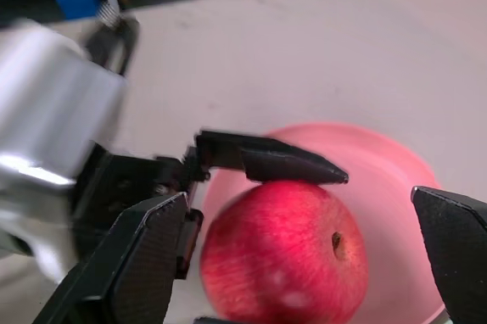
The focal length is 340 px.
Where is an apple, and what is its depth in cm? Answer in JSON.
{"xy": [283, 264], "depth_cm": 12.8}
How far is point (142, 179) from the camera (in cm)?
12.9
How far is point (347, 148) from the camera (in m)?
0.31
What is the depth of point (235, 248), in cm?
13.4
